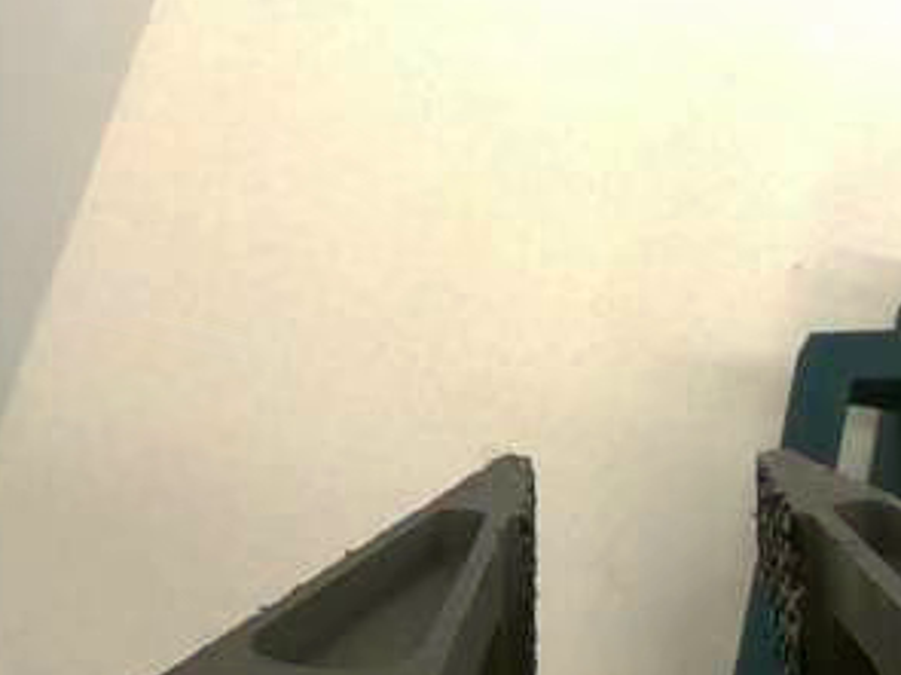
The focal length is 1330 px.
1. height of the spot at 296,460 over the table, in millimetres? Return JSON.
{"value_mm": 0}
